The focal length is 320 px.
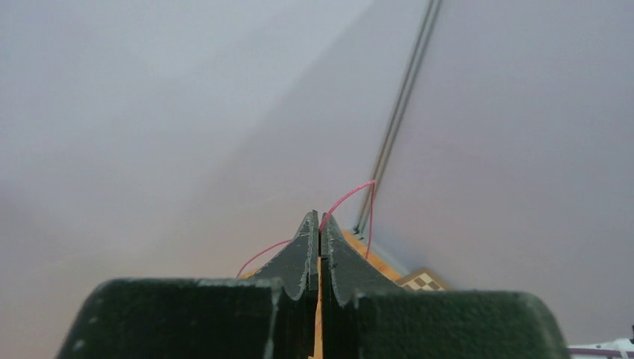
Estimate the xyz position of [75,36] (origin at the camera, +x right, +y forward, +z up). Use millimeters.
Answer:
(-314, 404, 185)

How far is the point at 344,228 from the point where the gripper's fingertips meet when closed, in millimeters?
1016

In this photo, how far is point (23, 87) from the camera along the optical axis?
396 millimetres

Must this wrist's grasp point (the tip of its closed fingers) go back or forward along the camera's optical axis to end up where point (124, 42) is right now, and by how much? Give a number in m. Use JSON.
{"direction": "forward", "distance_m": 0.293}

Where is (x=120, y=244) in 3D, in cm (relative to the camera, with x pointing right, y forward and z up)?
(-37.1, 58.9, -11.5)

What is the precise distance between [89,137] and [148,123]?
8.3 cm

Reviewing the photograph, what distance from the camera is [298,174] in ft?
2.733

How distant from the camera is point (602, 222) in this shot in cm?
67.6

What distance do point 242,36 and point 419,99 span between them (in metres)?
0.553

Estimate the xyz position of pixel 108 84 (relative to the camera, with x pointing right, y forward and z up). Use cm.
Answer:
(-30.4, 45.4, 14.0)

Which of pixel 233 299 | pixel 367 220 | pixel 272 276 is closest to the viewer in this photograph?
pixel 233 299

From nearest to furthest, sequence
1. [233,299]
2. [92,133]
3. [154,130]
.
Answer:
[233,299] → [92,133] → [154,130]

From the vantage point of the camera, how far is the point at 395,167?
1.034 meters

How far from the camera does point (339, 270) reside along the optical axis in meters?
0.083

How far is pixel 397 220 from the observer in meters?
1.075

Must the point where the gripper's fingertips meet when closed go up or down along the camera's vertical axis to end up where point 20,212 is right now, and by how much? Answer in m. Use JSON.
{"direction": "down", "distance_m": 0.026}

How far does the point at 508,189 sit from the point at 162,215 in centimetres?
79.3

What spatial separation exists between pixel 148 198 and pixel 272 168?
0.891 ft

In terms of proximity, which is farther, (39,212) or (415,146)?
(415,146)

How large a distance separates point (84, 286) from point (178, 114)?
363mm

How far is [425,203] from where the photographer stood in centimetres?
98.3

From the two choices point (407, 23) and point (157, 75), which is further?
point (407, 23)

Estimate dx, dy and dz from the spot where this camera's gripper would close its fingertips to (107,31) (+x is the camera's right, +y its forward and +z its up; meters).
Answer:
(-0.284, 0.274, 0.218)

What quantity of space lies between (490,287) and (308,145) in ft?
2.088

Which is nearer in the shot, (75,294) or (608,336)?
(75,294)

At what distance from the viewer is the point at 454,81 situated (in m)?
0.835

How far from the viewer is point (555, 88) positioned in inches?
26.92
